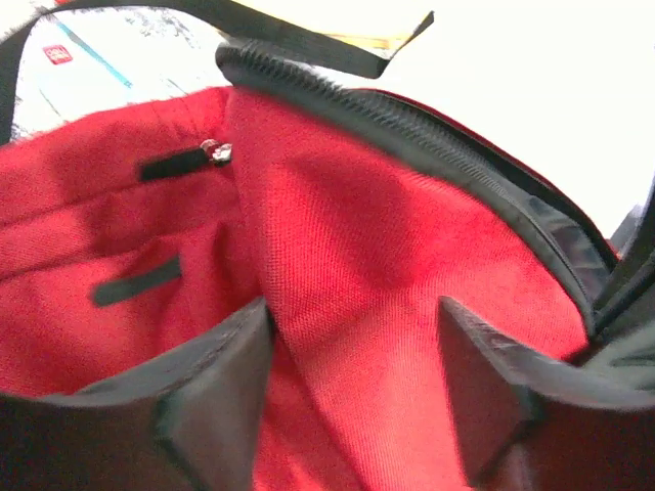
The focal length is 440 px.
Rotating the image by a full turn, which half holds the bag at (228, 260), right or left?
A: right B: left
-> B
Which side should I shove the bag at (228, 260) from, left or right, so it slides out of the frame across the more distant side edge?
A: left B: right
-> A
Does a push to the left in the image carry the black zipper at (367, 113) toward or away from the zip slider at (217, 148)?
A: away from B: toward
-> B
If the column index for the zip slider at (217, 148) were accidentally copied from the black zipper at (367, 113), would it be too small or too large, with columns numbered left to right?
A: too large B: too small
-> A
Were both items moved onto the same ray from the camera without changing their distances, which would be the occluded one, the black zipper at (367, 113) or the zip slider at (217, 148)?
A: the zip slider B: the black zipper
-> A
